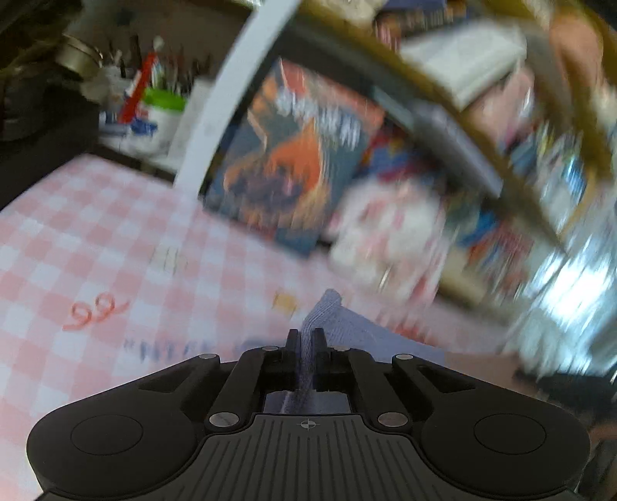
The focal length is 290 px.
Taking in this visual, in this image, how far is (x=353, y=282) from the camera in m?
0.435

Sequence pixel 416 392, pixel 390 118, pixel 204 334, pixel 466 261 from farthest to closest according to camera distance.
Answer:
pixel 466 261
pixel 390 118
pixel 204 334
pixel 416 392

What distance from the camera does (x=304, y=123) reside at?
348mm

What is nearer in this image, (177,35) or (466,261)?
(177,35)

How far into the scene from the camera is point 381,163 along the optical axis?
1.522 ft

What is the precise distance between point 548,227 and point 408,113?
1.420ft

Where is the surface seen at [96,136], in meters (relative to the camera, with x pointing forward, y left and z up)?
(0.318, 0.326, 0.198)

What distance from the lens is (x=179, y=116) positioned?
380mm

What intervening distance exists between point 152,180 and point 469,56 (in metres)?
0.537

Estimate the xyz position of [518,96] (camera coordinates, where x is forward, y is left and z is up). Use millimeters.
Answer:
(330, -358, 289)

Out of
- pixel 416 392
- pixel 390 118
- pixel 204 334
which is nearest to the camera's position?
pixel 416 392

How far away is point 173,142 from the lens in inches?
15.94

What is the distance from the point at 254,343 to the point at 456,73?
0.459 m

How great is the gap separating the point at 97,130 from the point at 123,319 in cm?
32.5

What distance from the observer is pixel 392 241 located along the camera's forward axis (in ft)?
1.341

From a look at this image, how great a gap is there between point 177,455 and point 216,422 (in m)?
0.014

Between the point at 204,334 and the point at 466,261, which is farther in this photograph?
the point at 466,261

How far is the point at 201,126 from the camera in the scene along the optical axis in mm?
341

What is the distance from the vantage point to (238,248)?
36.8 centimetres

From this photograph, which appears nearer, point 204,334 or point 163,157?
point 204,334

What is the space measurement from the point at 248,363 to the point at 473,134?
0.476 m

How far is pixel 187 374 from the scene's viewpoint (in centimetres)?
8.0

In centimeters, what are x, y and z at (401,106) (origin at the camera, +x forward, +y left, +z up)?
(43.8, -16.4, 28.4)
